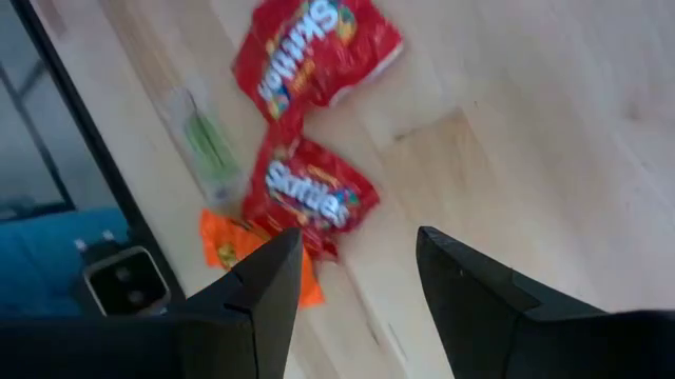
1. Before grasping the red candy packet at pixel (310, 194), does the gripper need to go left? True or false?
True
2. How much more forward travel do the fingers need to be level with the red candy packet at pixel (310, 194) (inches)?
2.7 inches.
